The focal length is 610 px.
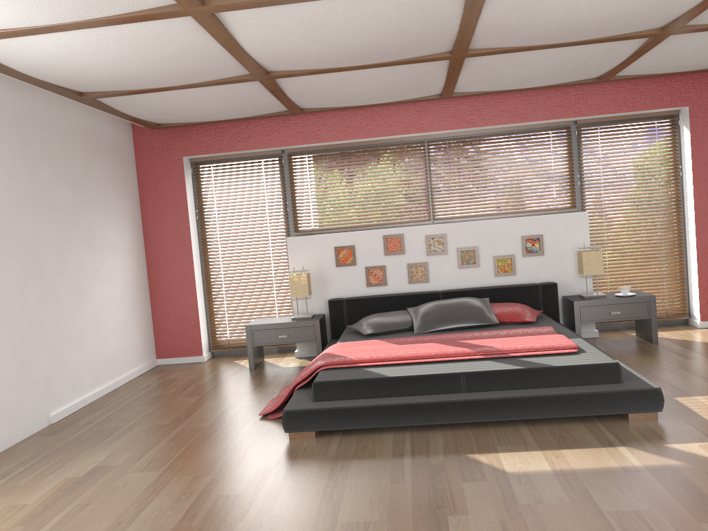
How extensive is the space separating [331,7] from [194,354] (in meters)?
4.19

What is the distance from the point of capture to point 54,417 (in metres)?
4.49

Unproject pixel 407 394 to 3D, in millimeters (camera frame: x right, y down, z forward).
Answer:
(326, 784, 3727)

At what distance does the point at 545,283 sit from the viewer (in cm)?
572

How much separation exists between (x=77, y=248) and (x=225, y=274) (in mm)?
1681

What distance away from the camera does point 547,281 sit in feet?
19.2

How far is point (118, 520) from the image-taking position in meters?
2.79

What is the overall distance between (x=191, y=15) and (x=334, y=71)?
1485 millimetres

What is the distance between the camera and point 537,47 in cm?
422

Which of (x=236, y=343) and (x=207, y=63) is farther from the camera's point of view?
(x=236, y=343)

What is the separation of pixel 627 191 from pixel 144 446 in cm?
491

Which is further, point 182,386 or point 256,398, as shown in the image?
point 182,386

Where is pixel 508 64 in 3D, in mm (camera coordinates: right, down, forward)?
(1155, -1501, 4581)

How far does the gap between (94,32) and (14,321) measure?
82.3 inches

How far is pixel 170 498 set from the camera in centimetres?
297

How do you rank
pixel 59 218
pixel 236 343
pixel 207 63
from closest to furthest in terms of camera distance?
pixel 207 63, pixel 59 218, pixel 236 343

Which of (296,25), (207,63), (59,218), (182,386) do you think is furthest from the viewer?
(182,386)

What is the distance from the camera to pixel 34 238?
4459 mm

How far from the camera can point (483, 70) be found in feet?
15.5

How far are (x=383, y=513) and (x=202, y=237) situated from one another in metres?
4.40

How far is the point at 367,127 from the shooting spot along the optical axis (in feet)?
19.7

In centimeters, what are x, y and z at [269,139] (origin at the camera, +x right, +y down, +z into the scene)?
(-84, -126, 611)

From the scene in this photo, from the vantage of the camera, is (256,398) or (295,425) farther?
(256,398)
